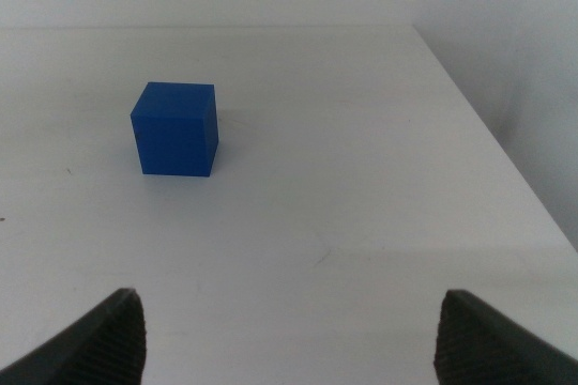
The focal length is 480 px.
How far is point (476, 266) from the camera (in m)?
0.296
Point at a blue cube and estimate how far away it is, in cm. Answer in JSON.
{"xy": [173, 116], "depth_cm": 33.6}
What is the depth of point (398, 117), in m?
0.436
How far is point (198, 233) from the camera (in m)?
0.321
